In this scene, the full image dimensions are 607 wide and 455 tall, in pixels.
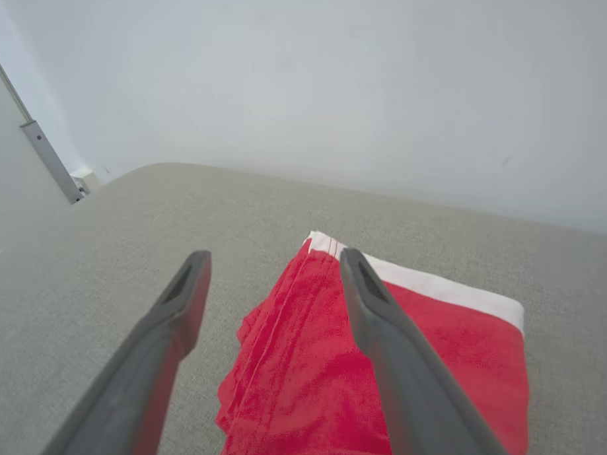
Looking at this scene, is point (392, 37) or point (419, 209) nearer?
point (419, 209)

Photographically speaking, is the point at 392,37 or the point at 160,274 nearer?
the point at 160,274

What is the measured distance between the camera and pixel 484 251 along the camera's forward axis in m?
0.300

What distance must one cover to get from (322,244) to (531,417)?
165mm

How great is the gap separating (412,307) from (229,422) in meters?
0.135

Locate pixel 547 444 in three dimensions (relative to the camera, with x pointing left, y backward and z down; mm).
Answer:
(-134, -169, 119)

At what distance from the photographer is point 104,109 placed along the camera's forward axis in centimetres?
82.1

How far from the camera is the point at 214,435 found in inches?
7.61

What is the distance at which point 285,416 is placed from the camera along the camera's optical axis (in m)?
0.171

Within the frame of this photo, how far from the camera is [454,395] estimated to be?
0.061 m

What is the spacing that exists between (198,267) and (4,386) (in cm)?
29.8

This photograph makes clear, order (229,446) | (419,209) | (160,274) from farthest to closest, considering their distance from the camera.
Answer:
1. (419,209)
2. (160,274)
3. (229,446)

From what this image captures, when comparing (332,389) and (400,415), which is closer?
(400,415)

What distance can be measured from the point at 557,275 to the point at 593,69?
10.20 inches

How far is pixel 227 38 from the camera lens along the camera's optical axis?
0.553m

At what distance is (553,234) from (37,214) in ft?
4.050

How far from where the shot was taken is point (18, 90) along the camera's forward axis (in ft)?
2.847

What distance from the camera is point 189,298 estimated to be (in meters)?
0.082

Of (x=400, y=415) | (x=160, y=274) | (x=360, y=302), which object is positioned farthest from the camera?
(x=160, y=274)

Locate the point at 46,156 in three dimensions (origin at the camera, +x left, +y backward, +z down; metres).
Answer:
(0.792, -0.952, -0.222)

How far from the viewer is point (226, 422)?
0.175m

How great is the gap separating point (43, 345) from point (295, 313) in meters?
0.245

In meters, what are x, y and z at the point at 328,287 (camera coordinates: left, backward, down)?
(-0.017, -0.224, 0.042)
